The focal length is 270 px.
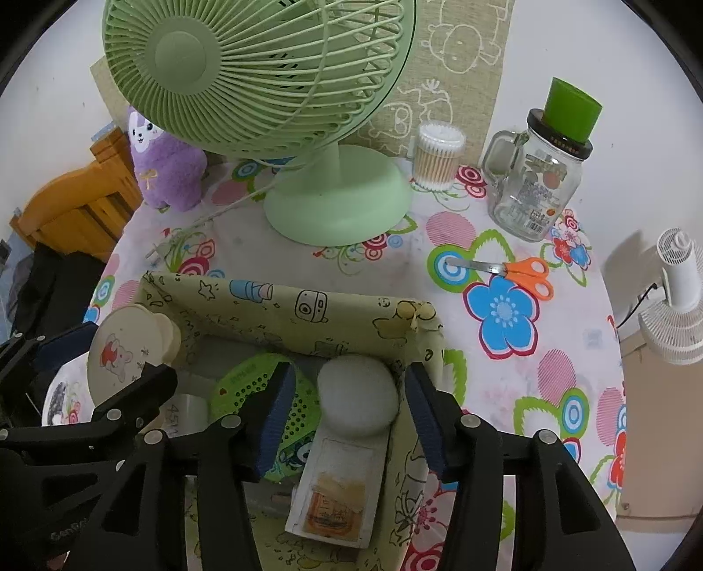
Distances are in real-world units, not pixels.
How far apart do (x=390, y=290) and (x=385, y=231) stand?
69mm

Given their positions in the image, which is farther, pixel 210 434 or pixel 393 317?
pixel 393 317

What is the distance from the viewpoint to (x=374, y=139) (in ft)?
1.08

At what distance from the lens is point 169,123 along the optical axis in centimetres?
11.9

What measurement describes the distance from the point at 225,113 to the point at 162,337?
128mm

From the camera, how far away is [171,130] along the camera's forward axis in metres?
0.13

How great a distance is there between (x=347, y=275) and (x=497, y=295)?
14.8 centimetres

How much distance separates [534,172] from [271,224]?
28.6 centimetres

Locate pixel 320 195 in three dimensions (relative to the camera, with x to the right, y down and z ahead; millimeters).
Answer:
(-31, -114, 276)

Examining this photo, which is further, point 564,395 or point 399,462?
point 564,395

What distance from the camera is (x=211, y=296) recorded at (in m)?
0.14

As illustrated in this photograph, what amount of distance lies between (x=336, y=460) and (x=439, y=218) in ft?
0.85

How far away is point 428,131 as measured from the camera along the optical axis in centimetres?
25.2

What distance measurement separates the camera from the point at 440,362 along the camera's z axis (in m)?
0.12

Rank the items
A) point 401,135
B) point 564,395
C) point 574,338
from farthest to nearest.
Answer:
point 401,135
point 574,338
point 564,395

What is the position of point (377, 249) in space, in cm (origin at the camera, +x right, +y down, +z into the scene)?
(2.8, -5.1, 26.6)

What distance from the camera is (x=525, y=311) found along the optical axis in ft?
0.74

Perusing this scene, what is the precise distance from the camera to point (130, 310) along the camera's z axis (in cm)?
12.5

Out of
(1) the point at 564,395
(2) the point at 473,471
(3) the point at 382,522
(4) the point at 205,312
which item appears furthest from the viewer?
(1) the point at 564,395

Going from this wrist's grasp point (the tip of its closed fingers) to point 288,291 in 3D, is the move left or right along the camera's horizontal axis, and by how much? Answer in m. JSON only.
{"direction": "left", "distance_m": 0.032}

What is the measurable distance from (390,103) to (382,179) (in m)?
0.12

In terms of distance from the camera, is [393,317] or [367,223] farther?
[367,223]

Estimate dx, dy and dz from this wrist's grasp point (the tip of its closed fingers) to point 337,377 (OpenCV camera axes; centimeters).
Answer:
(-0.8, 1.0, 3.0)

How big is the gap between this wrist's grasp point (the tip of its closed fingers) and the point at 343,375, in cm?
3.2

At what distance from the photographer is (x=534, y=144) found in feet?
0.58

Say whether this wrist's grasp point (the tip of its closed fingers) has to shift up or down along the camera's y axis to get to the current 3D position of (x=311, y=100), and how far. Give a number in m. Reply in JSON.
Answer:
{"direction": "up", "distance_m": 0.138}

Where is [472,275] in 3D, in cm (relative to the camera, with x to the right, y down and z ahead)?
(12.1, -2.5, 24.8)
